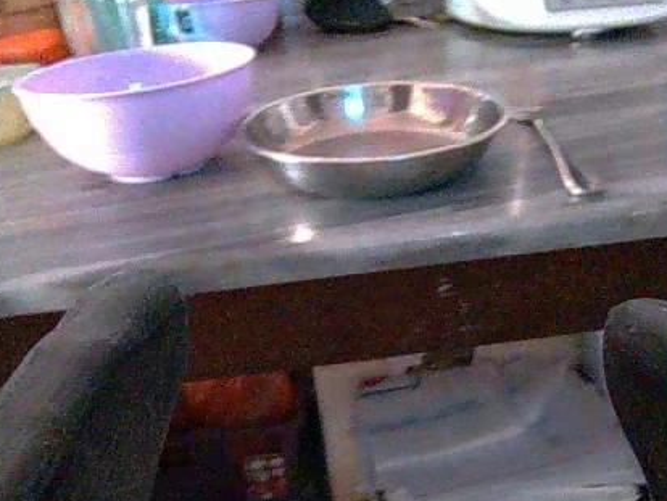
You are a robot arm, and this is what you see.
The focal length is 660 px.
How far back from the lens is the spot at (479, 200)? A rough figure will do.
34 centimeters.
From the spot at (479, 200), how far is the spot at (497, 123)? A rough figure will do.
6 centimeters.
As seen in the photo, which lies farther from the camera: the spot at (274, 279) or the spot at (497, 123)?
The spot at (497, 123).
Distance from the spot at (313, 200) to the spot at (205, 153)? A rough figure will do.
8 centimeters.
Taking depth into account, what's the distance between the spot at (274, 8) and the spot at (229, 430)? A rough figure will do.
59 centimeters.
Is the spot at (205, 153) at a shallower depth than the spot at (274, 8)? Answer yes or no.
Yes.
